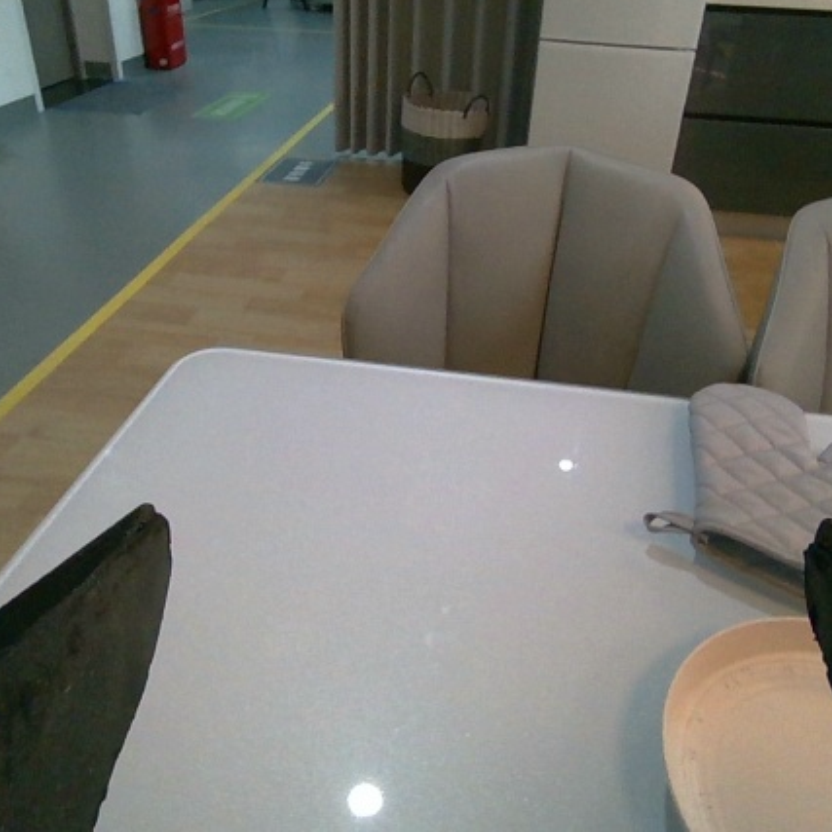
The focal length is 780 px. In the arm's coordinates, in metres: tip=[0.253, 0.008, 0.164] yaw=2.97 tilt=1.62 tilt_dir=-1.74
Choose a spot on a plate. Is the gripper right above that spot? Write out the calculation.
Plate: at (760, 755)
Going straight down, the gripper lands: below the image
Error right in the image ≈ 0.201 m
Error up in the image ≈ 0.212 m
Image right, in the arm's axes = (cos(yaw), sin(yaw)) = (cos(2.97), sin(2.97)) = (-0.985, 0.171)
Image up, in the arm's axes = (-sin(yaw), cos(yaw)) = (-0.171, -0.985)
Move = error right × image right + error up × image up = 0.201 × (-0.985, 0.171) + 0.212 × (-0.171, -0.985) = (-0.234, -0.174) m
Goal = tip + move = (0.253, 0.008) + (-0.234, -0.174) = (0.019, -0.166) m
Length of the move = √((-0.234)² + (-0.174)²) = 0.292 m
Lined up (within 0.02 m)? 0.292 ≥ 0.02, so no
